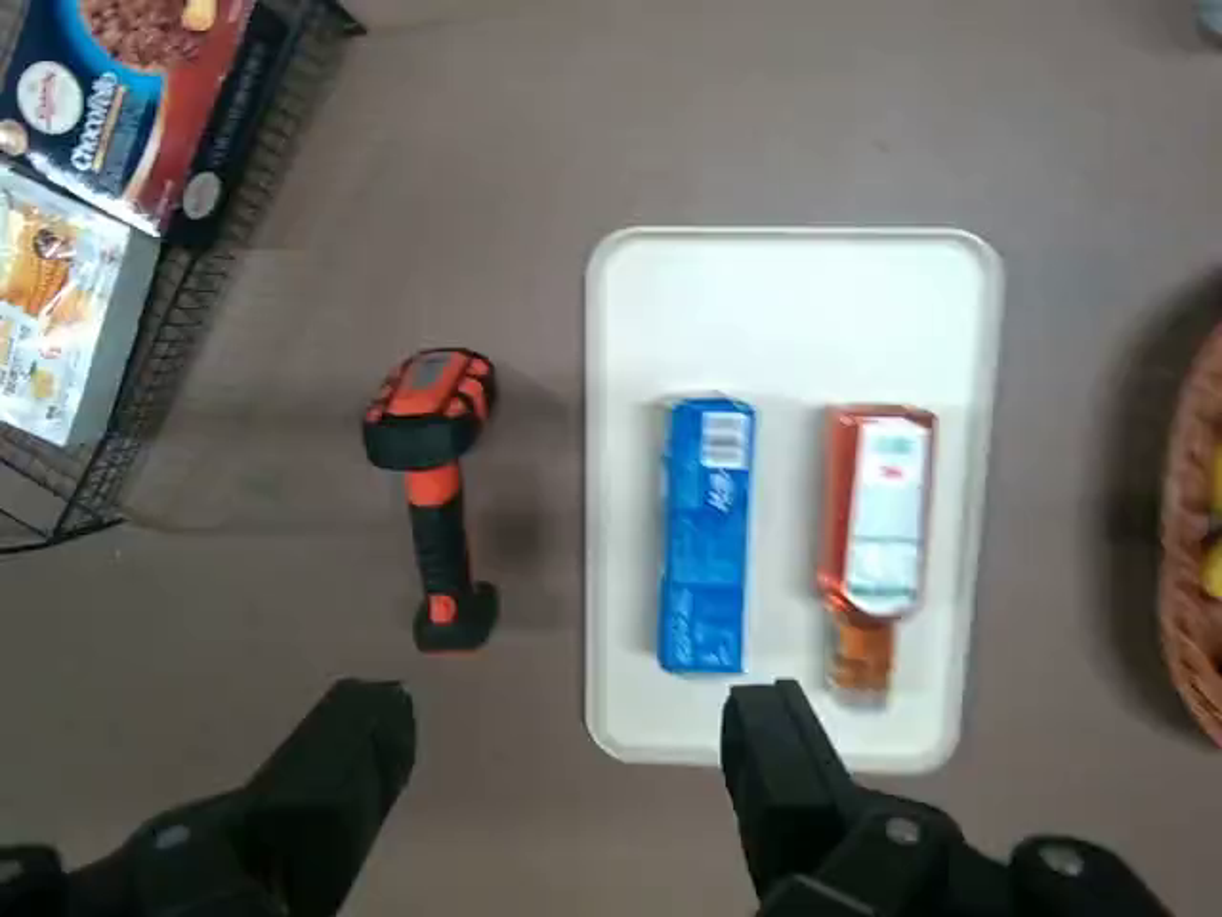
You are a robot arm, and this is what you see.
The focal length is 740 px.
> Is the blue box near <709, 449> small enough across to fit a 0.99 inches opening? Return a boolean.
False
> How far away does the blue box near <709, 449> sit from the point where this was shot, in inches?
It's 17.8 inches away.
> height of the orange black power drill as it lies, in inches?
It stands 3.7 inches high.
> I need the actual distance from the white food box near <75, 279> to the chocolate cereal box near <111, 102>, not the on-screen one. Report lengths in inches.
Best guess: 4.5 inches.
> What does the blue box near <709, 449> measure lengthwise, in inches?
Somewhere around 7.0 inches.
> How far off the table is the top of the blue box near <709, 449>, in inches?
It reaches 2.3 inches.
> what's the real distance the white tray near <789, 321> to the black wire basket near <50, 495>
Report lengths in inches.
Somewhere around 21.9 inches.
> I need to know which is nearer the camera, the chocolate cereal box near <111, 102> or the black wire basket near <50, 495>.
Closer: the chocolate cereal box
